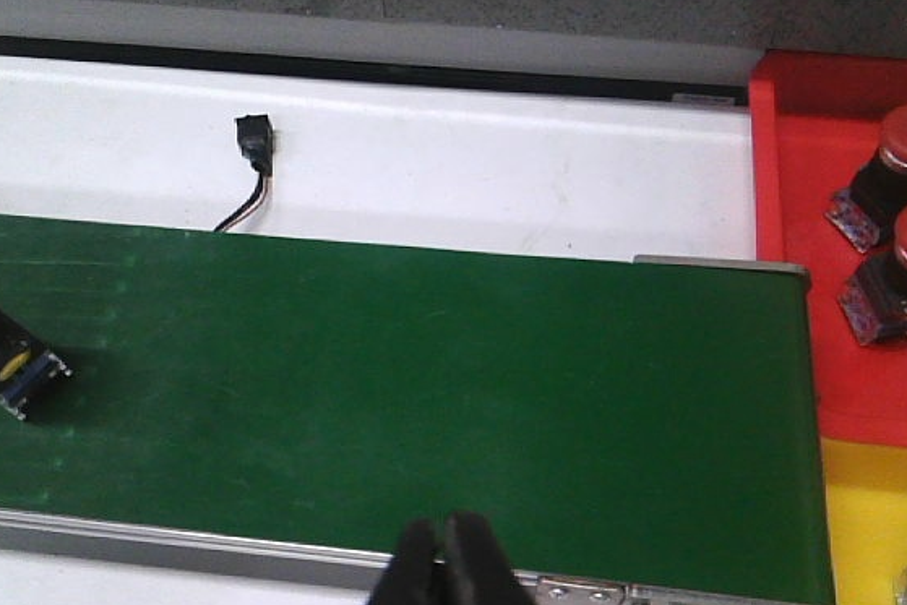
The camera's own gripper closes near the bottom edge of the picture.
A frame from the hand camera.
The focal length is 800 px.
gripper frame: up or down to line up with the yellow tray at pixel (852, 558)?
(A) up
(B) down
B
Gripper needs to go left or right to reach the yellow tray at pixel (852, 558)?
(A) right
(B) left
A
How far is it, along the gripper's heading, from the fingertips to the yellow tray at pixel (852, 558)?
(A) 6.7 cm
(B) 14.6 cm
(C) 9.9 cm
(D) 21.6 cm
D
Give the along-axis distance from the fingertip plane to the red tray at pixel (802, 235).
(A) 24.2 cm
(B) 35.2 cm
B
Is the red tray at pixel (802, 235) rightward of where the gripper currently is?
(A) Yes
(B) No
A
